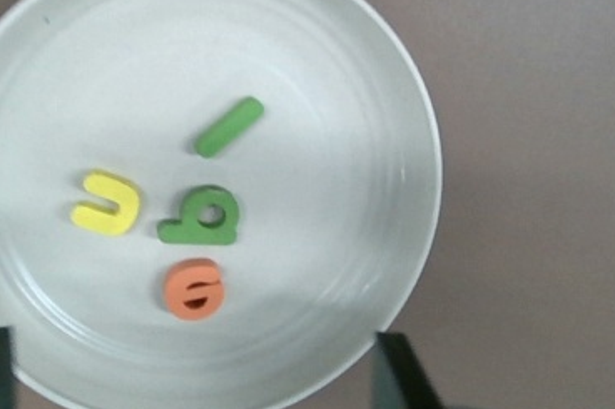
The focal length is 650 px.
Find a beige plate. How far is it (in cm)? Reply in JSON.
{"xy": [19, 62], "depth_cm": 24.2}
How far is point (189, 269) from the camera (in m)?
0.271
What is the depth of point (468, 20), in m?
0.283
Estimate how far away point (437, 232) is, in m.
0.300
